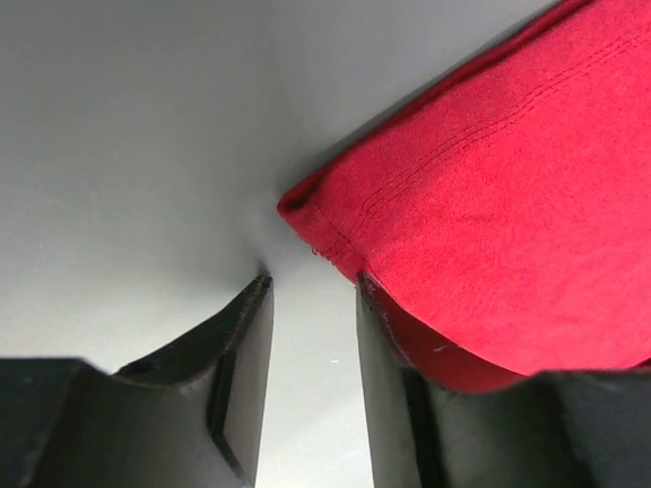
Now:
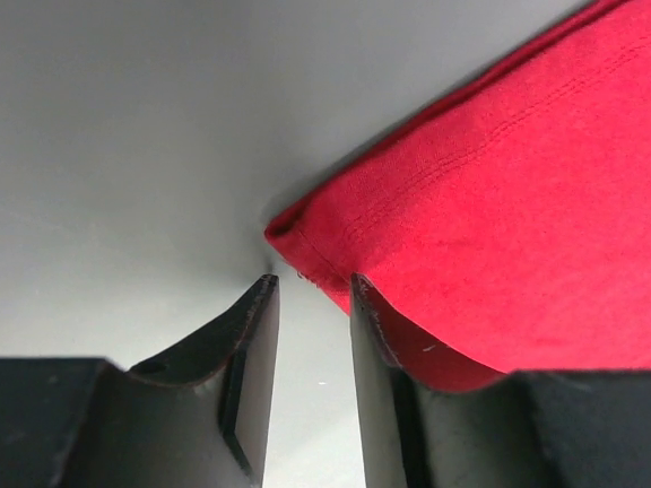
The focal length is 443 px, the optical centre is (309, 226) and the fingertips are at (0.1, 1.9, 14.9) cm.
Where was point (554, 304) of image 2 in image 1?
[576, 281]
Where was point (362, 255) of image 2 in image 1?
[380, 231]
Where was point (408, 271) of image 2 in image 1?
[428, 247]
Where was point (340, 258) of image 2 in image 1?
[357, 234]
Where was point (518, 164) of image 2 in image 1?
[551, 133]
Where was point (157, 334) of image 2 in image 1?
[160, 324]
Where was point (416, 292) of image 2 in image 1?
[435, 269]
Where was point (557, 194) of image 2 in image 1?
[590, 166]
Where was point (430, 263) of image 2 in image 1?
[451, 239]
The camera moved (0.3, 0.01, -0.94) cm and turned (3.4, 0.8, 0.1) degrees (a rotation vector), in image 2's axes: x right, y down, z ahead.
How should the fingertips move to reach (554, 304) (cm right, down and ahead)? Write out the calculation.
Match in image 1: (576, 281)
Lens distortion: small
Corrected for the turn = (576, 281) rotated by (-3.4, -0.8, -0.1) degrees = (570, 307)
Shift in x = 570 - 554 = 16 px
Pixels from centre = 570 - 309 = 261 px
Depth = (focal length * move right - pixels from centre * move ahead) / shift = (443 * 0.3 - 261 * (-0.94)) / 16 = (132.9 - (-245.34)) / 16 = 378.24 / 16 = 23.6 cm
Right of the camera ~ 13.2 cm
Down from the camera ~ 4.2 cm
Offset = (right, down, depth) - fingertips = (13.2, 4.2, 23.6) - (0.1, 1.9, 14.9) = (13.1, 2.3, 8.7) cm
Between the fingers? no
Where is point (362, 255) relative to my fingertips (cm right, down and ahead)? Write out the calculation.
Match in image 1: (380, 231)
Lens distortion: small
Corrected for the turn = (380, 231) rotated by (-3.4, -0.8, -0.1) degrees = (374, 257)
Shift in x = 374 - 362 = 12 px
Pixels from centre = 374 - 309 = 65 px
Depth = (focal length * move right - pixels from centre * move ahead) / shift = (443 * 0.3 - 65 * (-0.94)) / 12 = (132.9 - (-61.1)) / 12 = 194 / 12 = 16.2 cm
Right of the camera = (x - centre x) * depth / focal length = (362 - 309) * 16.2 / 443 = 1.9 cm
Down from the camera = (y - centre y) * depth / focal length = (255 - 226) * 16.2 / 443 = 1.1 cm
Offset = (right, down, depth) - fingertips = (1.9, 1.1, 16.2) - (0.1, 1.9, 14.9) = (1.8, -0.8, 1.3) cm
Between the fingers? maybe
